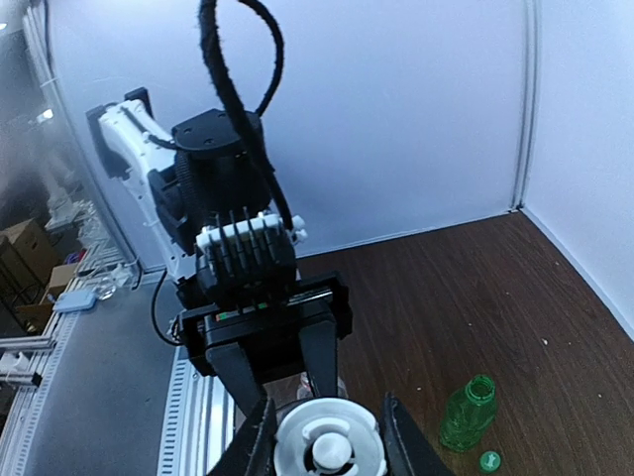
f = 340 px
If the gripper swept sideways toward the green cap at (489,460), which of its sides, left or right, would the gripper reach first, as seen from the camera?
left

If the arm swaps the places of the green cap at (489,460) and the white cap at (331,448), which way does the green cap at (489,460) travel in the image, right or left?
left

Suppose the green bottle at (472,407) is moved to where the white cap at (331,448) now sits. Which way does it go in the image, left or right?
left

What sign is the green bottle at (472,407)'s horizontal offset from centre if leftward counts as positive, negative or positive?
negative

